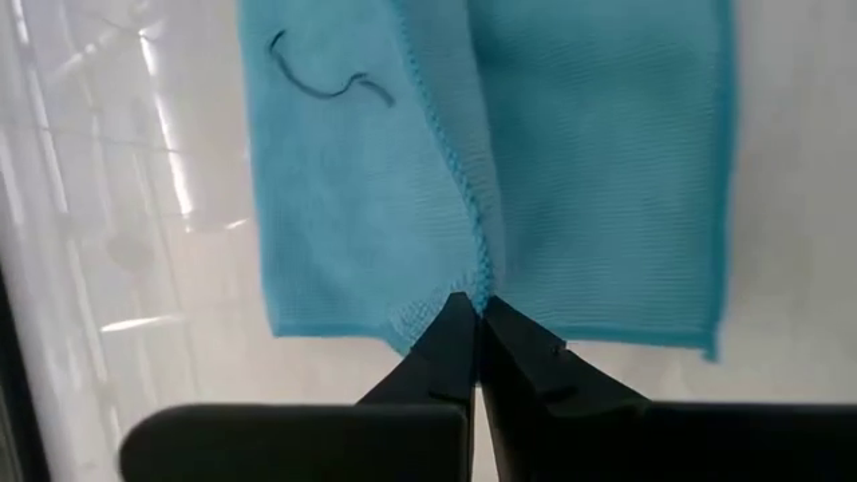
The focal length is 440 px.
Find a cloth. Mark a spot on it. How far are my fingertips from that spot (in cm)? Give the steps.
Where the fingertips would meet: at (472, 320), depth ≈ 11.0 cm
Cloth: at (522, 185), depth ≈ 16.5 cm
Forward = object depth − fingertip depth = 16.5 − 11.0 = 5.5 cm
Right of the fingertips ≈ 2.4 cm
Down from the fingertips ≈ -4.2 cm
Total distance = √(forward² + right² + down²) = √(5.5² + 2.4² + (-4.2)²) = 7.3 cm
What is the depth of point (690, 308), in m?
0.153
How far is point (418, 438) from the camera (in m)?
0.036
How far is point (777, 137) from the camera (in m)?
0.147
